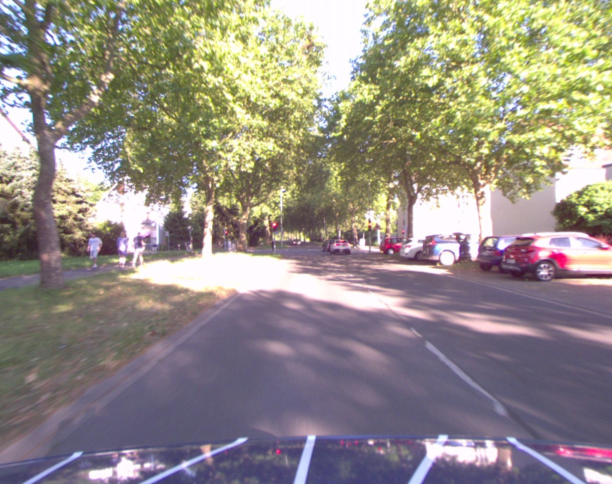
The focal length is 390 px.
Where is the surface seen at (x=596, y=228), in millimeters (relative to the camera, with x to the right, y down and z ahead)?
(17293, -817, 22828)

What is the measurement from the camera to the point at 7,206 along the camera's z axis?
28.7 m

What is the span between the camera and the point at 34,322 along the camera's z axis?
7239 millimetres

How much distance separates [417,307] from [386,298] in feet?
4.54

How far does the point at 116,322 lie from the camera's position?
7.41 meters

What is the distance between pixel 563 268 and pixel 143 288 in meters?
12.7

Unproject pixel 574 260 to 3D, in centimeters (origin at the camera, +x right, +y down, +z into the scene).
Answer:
(821, 57, 1175)

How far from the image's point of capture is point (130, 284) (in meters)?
12.8

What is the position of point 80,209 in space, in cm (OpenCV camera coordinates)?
(-2043, -293, 3567)

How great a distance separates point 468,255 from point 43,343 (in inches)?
697

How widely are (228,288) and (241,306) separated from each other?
268cm

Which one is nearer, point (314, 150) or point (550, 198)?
point (314, 150)

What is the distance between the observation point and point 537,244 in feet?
39.5

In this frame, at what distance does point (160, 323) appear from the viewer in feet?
23.9

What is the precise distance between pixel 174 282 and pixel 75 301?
13.8ft

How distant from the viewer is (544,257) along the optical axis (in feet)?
38.5

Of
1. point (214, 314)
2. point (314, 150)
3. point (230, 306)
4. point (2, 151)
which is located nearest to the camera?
point (214, 314)

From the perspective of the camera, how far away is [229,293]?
11332 mm

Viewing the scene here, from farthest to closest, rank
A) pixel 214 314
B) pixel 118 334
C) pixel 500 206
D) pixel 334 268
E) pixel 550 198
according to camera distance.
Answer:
pixel 500 206
pixel 550 198
pixel 334 268
pixel 214 314
pixel 118 334

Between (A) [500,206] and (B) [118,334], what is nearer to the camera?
(B) [118,334]

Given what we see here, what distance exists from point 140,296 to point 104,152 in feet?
55.2

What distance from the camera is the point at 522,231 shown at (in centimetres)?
3640
